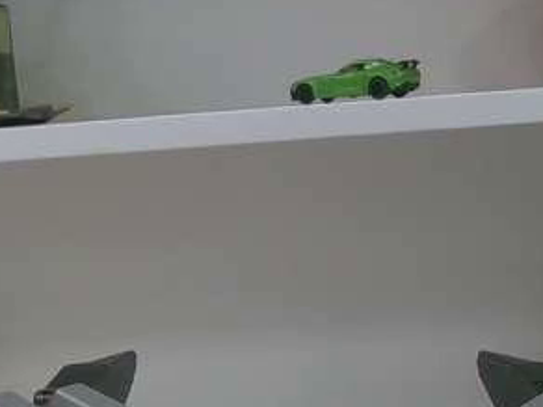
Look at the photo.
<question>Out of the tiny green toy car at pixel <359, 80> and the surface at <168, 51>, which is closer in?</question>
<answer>The tiny green toy car at pixel <359, 80>.</answer>
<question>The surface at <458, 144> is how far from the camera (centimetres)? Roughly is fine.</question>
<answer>63 centimetres.</answer>
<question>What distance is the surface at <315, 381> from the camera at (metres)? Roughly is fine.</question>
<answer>0.66 metres.</answer>
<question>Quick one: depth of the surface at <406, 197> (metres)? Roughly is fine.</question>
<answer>0.64 metres.</answer>
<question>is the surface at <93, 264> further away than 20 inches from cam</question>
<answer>Yep.</answer>
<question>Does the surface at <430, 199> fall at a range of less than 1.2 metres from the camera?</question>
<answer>Yep.</answer>
